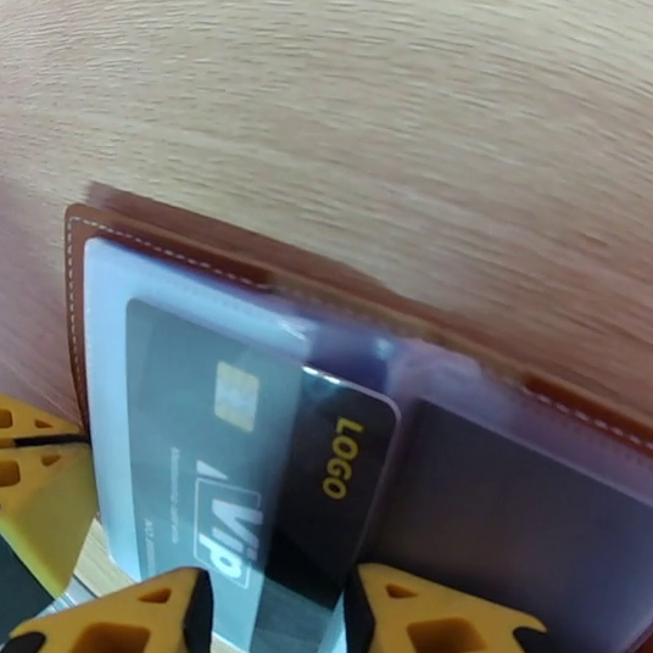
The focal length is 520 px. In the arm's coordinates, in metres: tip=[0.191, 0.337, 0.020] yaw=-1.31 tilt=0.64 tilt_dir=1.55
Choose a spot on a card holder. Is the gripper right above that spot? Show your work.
Card holder: at (648, 480)
Spot straight below the gripper: (298, 577)
Error right in the image ≈ 0.056 m
Error up in the image ≈ 0.036 m
Image right, in the arm's axes = (cos(yaw), sin(yaw)) = (cos(-1.31), sin(-1.31)) = (0.258, -0.966)
Image up, in the arm's axes = (-sin(yaw), cos(yaw)) = (0.966, 0.258)
Move = error right × image right + error up × image up = 0.056 × (0.258, -0.966) + 0.036 × (0.966, 0.258) = (0.049, -0.045) m
Target = tip + move = (0.191, 0.337) + (0.049, -0.045) = (0.240, 0.292) m
Distance to move = √(0.049² + (-0.045)²) = 0.067 m
Lined up (within 0.02 m)? 0.067 ≥ 0.02, so no
